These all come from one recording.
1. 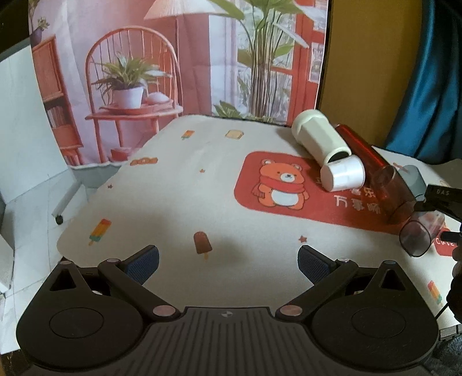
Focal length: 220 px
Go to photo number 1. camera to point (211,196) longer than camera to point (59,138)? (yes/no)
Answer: No.
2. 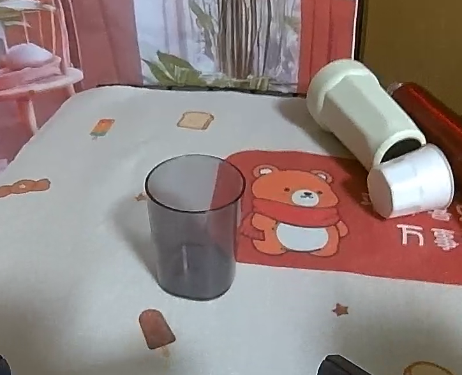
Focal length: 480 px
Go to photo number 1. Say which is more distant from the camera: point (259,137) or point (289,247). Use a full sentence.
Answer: Seen from the camera, of point (259,137) and point (289,247) the further one is point (259,137).
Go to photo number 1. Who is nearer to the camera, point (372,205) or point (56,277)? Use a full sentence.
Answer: The nearer to the camera, of point (372,205) and point (56,277), is point (56,277).
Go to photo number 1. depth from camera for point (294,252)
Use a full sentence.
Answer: In camera coordinates, point (294,252) has a depth of 0.262 m.
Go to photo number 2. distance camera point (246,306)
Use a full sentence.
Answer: The image puts point (246,306) at a depth of 0.337 m.
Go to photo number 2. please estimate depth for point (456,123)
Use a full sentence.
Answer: Looking through the camera, point (456,123) is about 0.471 m away.
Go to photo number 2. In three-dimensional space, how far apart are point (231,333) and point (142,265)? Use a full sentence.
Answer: Taking depth into account, point (231,333) and point (142,265) are 0.096 m apart.
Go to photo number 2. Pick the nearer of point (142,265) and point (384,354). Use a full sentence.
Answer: When point (142,265) and point (384,354) are compared by distance to the camera, the closer is point (384,354).
